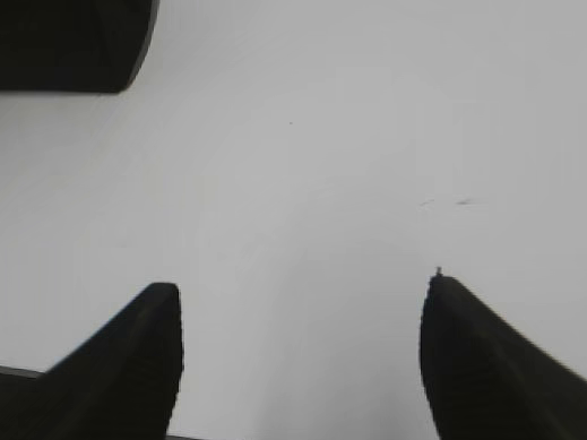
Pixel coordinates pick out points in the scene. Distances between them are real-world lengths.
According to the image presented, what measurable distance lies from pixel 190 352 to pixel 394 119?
0.232 m

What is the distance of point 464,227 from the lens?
38.1 cm

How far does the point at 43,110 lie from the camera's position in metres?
0.439

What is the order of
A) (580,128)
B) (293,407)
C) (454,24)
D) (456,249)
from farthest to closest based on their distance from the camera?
(454,24), (580,128), (456,249), (293,407)

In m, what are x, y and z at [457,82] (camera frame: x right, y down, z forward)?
(0.135, -0.114, 0.453)

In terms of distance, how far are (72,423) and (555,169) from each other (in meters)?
0.407

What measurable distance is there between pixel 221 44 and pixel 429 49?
0.586 feet

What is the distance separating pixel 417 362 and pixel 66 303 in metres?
0.220

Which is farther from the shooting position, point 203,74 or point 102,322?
point 203,74

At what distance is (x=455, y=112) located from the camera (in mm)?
435

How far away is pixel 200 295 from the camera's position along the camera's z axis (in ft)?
1.168

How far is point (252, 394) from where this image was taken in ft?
1.065

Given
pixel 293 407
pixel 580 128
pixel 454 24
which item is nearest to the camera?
pixel 293 407

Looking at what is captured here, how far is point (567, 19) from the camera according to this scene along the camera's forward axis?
0.492 m

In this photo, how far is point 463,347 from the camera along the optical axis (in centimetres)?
9.6

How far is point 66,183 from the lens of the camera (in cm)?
40.2

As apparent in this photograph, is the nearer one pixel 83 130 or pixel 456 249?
pixel 456 249

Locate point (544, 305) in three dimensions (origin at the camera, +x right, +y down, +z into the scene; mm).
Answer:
(160, 55, 351)

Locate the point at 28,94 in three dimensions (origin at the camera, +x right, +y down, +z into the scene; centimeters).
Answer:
(-20.9, -10.0, 44.8)

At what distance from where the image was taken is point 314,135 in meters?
0.424

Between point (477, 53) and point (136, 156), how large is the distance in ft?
0.969

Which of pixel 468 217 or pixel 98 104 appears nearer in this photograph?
pixel 468 217

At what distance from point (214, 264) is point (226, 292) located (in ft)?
0.073
